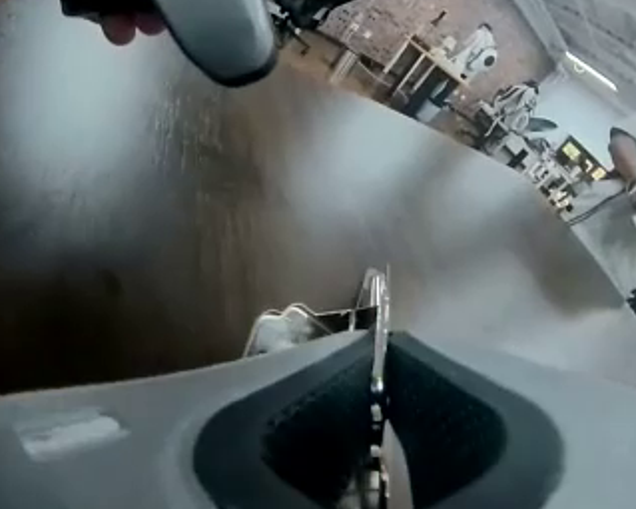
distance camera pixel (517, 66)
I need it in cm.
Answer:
433.7 centimetres.
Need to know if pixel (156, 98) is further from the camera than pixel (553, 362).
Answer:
no
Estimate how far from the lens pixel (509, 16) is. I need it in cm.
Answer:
I'd estimate 354.0 centimetres.
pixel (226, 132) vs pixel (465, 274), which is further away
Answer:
Pixel (465, 274) is more distant.
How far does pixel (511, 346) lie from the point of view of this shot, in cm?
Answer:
The depth is 24.3 centimetres.
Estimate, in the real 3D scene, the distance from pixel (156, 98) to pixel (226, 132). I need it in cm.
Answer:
It comes to 6.1 centimetres.
